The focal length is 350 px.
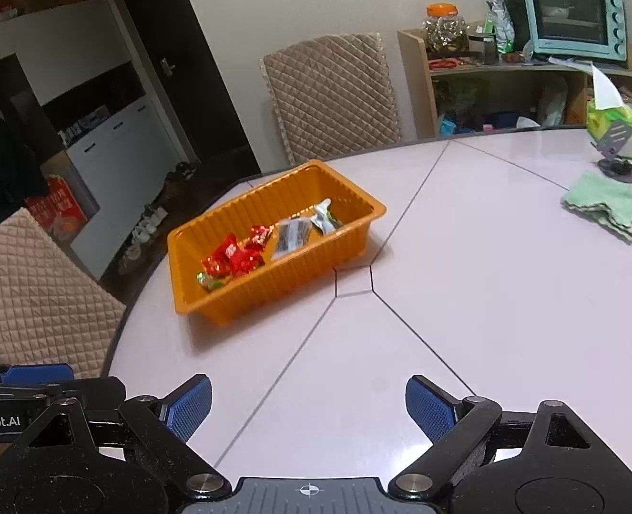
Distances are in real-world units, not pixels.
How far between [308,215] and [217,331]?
9.36 inches

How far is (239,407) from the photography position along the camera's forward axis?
1.116ft

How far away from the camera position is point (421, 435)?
0.883ft

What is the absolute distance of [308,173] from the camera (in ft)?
1.854

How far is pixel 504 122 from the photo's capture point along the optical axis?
44.97 inches

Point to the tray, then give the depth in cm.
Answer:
(271, 295), 43.7 cm

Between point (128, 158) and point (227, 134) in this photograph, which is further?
point (227, 134)

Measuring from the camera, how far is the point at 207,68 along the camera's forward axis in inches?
104.65

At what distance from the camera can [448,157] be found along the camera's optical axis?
1.993 feet

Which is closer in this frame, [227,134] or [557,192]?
[557,192]

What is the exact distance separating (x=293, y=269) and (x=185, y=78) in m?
3.037

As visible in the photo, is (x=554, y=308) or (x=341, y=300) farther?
(x=341, y=300)

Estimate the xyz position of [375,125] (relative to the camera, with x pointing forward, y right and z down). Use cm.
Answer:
(121.4, 21.4, -47.5)

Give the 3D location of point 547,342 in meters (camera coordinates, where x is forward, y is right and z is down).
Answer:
(0.292, 0.231, 0.078)

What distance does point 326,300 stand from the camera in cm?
42.2

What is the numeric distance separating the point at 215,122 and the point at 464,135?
2789mm

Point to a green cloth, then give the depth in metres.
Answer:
(606,203), 0.360 metres

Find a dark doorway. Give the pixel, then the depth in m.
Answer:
[186,74], 2.710 m

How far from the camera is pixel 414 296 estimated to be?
38.9 cm

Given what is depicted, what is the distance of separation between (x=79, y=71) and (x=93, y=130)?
0.520 metres
